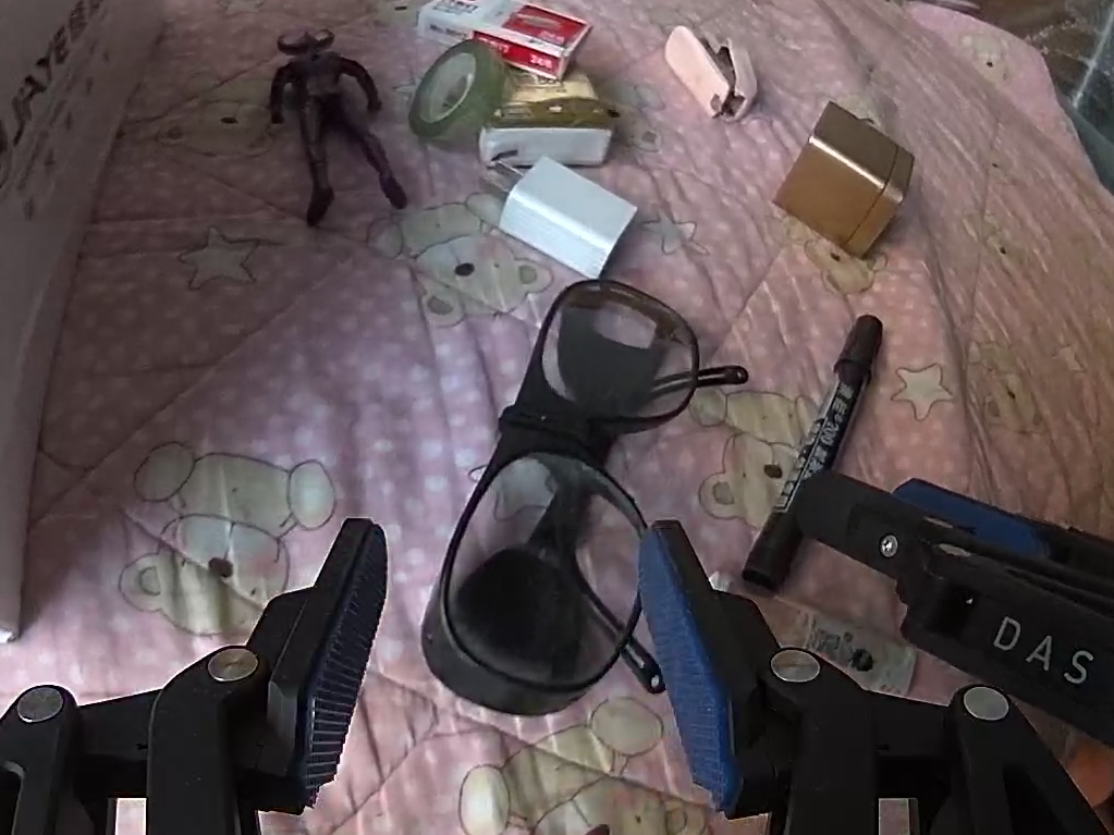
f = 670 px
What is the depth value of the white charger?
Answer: 0.233 m
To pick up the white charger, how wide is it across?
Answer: 0.042 m
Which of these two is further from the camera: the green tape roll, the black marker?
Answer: The green tape roll
